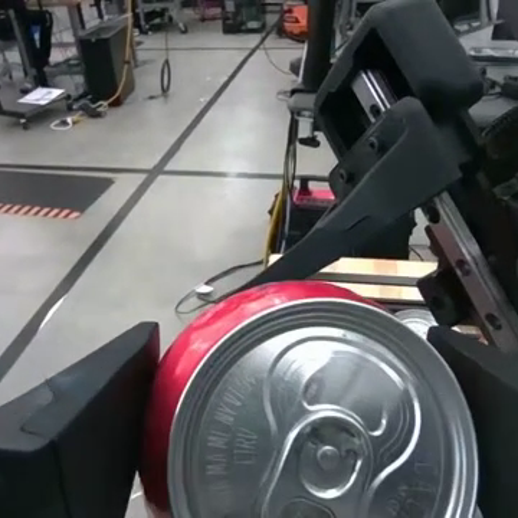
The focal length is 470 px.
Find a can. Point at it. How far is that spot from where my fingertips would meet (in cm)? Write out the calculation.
Where the fingertips would meet: at (294, 344), depth ≈ 11.0 cm
Can: at (310, 419), depth ≈ 7.7 cm
Ahead = object depth − fingertip depth = 7.7 − 11.0 = -3.3 cm
Right of the fingertips ≈ 0.0 cm
Down from the fingertips ≈ 0.7 cm
Straight-line distance = √(ahead² + right² + down²) = √((-3.3)² + 0.0² + 0.7²) = 3.4 cm
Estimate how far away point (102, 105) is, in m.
3.767
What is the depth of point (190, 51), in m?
5.103
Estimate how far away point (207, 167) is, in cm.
285.6
